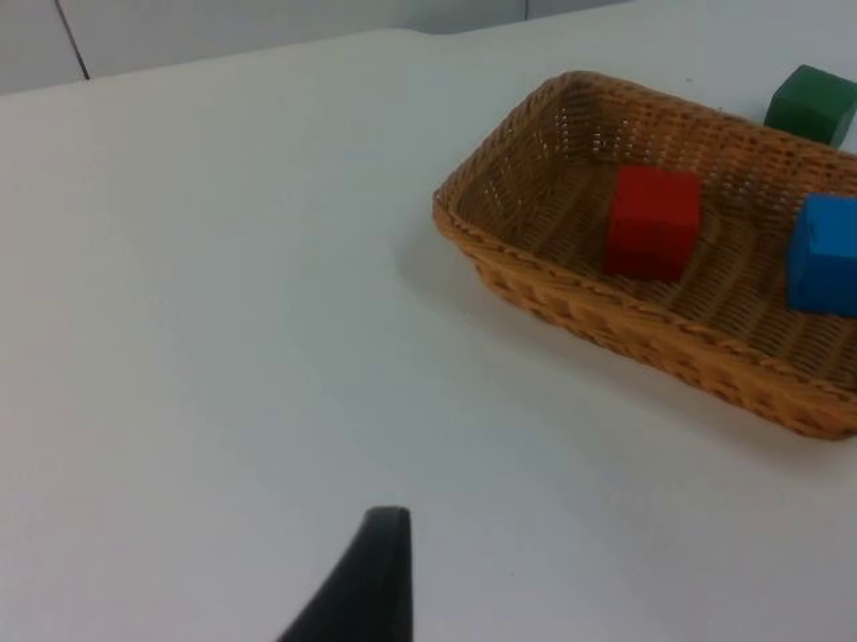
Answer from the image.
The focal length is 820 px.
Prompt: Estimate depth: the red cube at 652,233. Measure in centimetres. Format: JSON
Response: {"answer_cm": 48.9}

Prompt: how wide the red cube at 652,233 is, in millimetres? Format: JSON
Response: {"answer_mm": 50}

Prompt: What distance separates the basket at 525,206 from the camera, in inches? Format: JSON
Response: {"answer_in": 22.0}

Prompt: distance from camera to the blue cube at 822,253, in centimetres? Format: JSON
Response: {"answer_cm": 46.4}

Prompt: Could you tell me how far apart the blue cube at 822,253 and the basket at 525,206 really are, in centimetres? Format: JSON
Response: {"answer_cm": 18.7}

